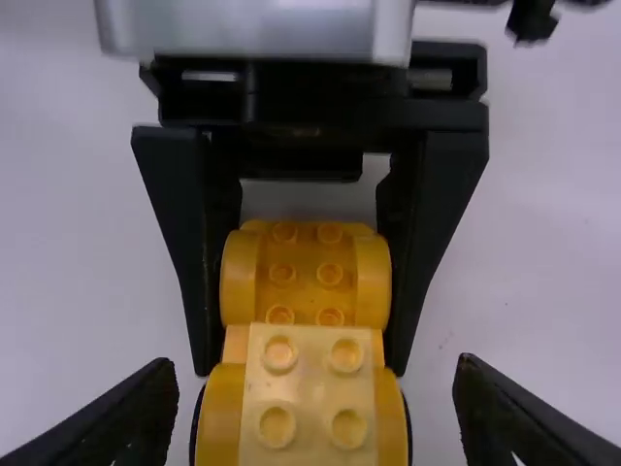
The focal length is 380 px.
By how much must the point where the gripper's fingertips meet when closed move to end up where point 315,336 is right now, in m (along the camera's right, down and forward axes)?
(0.000, -0.009, 0.007)

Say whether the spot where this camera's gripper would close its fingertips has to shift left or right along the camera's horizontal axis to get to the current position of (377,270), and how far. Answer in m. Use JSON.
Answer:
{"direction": "right", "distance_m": 0.020}

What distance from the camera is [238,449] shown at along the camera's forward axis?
8.8cm

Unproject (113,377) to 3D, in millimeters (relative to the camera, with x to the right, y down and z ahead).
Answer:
(-71, 50, 134)

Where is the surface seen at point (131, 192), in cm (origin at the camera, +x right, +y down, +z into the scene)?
(-8.5, -2.1, 17.9)

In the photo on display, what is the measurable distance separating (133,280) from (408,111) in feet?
0.40

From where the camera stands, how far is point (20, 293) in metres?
0.15

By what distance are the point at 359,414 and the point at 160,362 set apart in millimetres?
49

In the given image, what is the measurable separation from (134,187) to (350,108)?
0.404ft

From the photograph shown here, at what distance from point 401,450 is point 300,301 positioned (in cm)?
5.2

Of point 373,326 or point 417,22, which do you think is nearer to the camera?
point 373,326

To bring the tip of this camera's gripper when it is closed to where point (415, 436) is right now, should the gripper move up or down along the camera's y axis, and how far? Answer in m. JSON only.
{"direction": "down", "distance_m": 0.032}

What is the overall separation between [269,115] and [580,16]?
31.0 cm

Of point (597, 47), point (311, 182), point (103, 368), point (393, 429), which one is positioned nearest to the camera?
point (393, 429)

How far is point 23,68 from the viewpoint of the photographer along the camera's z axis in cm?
22.5

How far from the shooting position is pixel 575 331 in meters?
0.15

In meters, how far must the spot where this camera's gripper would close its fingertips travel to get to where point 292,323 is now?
0.03

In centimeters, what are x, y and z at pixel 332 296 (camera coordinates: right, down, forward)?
(0.7, 2.0, 12.6)

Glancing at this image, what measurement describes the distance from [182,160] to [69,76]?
17.9 cm

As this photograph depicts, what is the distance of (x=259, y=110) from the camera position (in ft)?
0.34

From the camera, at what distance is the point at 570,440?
0.06 m

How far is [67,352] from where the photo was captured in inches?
5.44

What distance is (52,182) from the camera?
180mm

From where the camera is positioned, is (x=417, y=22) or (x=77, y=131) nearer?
(x=77, y=131)

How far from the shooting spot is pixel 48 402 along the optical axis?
0.424 feet

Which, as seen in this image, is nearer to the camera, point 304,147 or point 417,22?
point 304,147

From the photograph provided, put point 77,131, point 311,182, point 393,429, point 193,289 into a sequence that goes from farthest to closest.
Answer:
point 77,131
point 311,182
point 193,289
point 393,429
